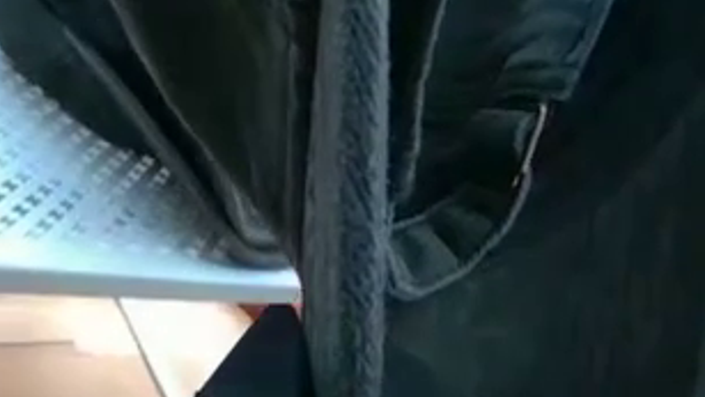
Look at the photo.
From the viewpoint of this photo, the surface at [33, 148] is 32.6 cm away.
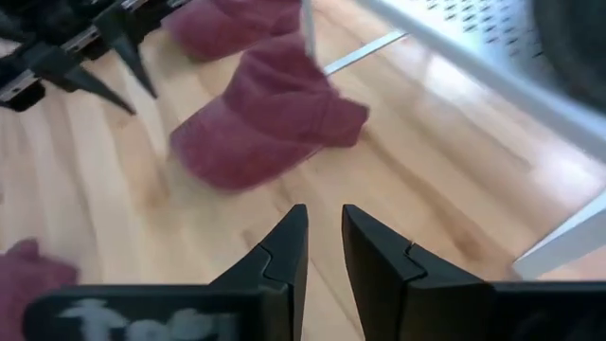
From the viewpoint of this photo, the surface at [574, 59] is 14.6 cm away.
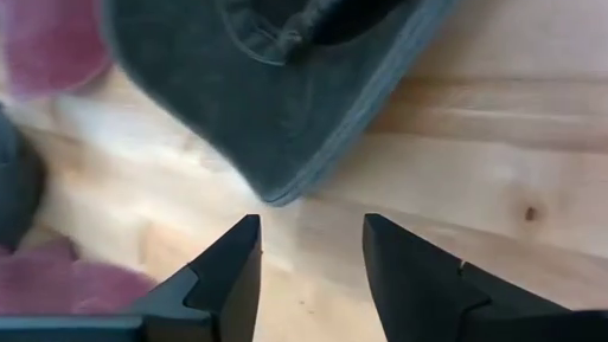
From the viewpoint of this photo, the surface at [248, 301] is 8.2 cm away.
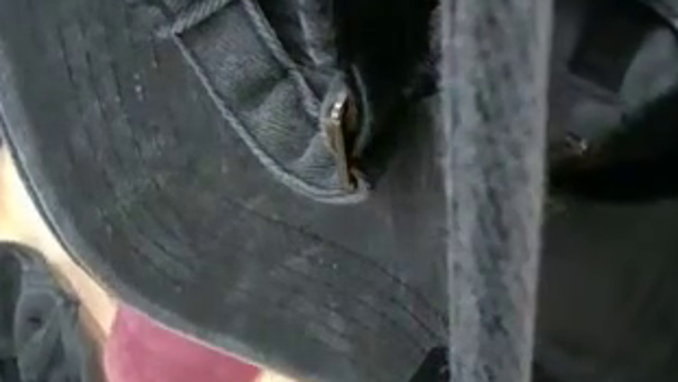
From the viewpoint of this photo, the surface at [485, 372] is 6.0 cm away.
